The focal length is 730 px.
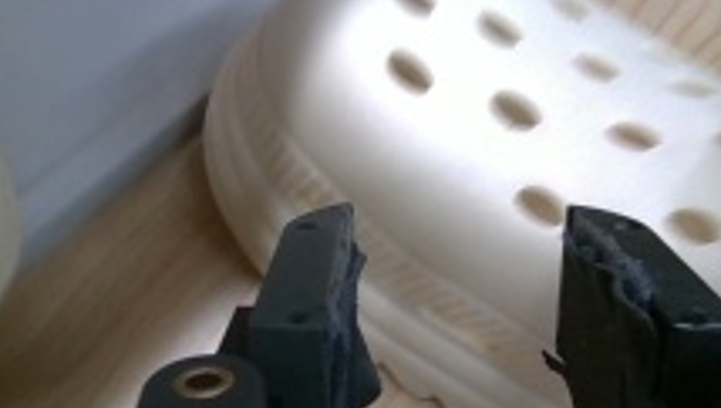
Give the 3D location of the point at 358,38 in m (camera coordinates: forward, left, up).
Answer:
(0.133, 0.000, 0.029)

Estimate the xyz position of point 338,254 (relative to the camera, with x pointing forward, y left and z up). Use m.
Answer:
(0.089, 0.003, -0.006)

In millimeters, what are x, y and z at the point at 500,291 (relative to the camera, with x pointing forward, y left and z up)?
(130, -25, -16)

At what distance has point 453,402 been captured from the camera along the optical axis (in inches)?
6.80

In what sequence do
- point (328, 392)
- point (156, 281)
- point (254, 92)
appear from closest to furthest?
point (328, 392), point (254, 92), point (156, 281)

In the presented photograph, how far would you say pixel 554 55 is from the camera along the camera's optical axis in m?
0.152

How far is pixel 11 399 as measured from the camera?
6.19 inches

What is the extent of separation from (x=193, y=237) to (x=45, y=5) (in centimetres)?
7.1

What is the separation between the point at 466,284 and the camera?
13.4 cm

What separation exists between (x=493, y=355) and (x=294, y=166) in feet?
0.181

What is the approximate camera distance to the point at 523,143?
0.131m

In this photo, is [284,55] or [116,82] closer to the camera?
[284,55]

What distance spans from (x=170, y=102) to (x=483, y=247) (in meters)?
0.100

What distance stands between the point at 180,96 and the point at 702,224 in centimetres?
13.1

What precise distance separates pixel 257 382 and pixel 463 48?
0.297 feet

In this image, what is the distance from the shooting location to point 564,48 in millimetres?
156

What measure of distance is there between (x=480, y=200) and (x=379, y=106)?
24 millimetres

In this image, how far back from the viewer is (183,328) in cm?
17.4

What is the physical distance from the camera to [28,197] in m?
0.169

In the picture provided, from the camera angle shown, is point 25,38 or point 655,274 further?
point 25,38

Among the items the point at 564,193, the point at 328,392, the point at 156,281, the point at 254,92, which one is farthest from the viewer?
the point at 156,281

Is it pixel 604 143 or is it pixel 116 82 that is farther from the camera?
pixel 116 82

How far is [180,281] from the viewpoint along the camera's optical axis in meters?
0.179
